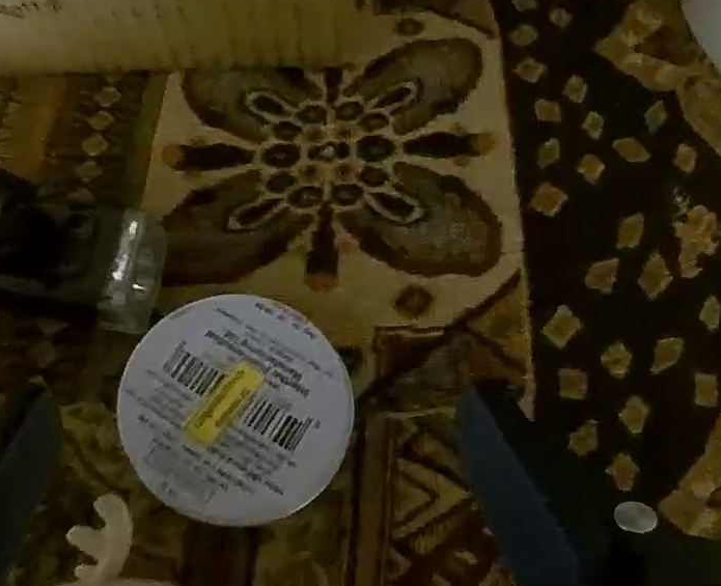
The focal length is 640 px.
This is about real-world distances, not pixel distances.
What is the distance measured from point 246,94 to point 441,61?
61 millimetres

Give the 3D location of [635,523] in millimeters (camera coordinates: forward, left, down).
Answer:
(79, -39, 32)

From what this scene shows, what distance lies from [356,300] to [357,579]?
6.7 cm

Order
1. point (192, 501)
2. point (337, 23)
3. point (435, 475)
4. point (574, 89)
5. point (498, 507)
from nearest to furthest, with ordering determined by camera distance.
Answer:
point (498, 507) → point (192, 501) → point (435, 475) → point (337, 23) → point (574, 89)

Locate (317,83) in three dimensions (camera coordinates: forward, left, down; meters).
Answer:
(0.182, 0.012, -0.062)

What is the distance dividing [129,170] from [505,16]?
0.131m

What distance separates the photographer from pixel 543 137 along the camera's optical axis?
0.583 ft

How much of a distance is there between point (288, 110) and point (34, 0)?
7.9cm

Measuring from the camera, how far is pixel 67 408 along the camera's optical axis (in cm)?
14.3

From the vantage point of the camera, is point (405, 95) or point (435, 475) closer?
point (435, 475)

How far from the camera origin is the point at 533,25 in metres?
0.194

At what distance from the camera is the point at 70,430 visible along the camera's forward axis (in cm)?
14.1

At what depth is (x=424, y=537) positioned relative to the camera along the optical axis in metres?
0.137

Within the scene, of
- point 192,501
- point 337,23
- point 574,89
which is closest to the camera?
point 192,501

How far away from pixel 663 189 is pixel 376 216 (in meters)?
0.087

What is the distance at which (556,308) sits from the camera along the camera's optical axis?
159 mm

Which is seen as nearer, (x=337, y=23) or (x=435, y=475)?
(x=435, y=475)

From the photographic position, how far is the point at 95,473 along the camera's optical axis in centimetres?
13.8

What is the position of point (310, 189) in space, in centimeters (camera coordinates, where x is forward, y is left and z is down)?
(16.9, 1.3, -2.8)

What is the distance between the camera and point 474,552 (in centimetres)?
13.7

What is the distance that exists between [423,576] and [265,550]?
36 millimetres

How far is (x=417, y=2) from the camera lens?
19.5 cm

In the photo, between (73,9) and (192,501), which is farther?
(73,9)
